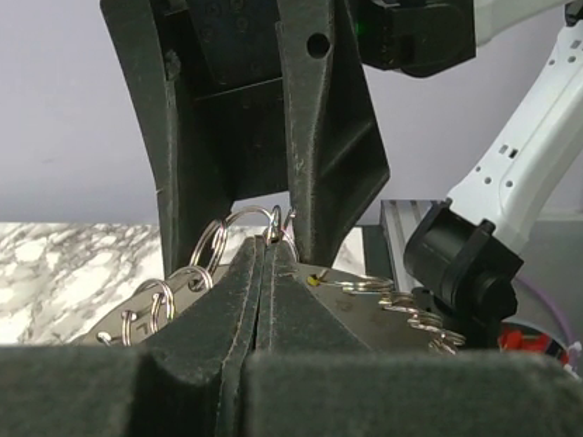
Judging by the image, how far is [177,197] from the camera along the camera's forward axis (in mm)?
188

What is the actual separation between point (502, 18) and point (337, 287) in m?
0.264

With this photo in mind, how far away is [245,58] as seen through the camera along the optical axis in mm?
211

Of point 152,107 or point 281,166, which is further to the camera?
point 281,166

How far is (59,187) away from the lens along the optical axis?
2.670ft

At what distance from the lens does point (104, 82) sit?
28.70 inches

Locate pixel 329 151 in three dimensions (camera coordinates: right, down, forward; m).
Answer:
(0.013, -0.024, 0.191)

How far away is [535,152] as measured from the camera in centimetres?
43.4

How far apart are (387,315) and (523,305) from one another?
19.39 inches

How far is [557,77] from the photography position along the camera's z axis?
0.441 meters

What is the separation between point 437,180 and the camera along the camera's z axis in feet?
2.577

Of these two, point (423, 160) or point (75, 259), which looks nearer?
point (75, 259)

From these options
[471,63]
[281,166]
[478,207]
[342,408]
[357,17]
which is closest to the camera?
[342,408]

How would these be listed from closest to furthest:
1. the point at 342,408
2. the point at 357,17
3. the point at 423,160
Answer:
the point at 342,408
the point at 357,17
the point at 423,160

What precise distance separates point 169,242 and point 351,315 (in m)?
0.065

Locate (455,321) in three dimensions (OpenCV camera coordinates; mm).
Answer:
(140, 87, 475)

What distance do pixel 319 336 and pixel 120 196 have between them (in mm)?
776

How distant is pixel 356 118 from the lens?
0.692 feet

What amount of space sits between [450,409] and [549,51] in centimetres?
75.9

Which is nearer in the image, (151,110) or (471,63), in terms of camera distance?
(151,110)

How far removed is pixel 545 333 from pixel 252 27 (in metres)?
0.484

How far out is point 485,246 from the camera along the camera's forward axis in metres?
0.432

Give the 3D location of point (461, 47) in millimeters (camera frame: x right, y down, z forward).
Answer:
(99, -100, 314)
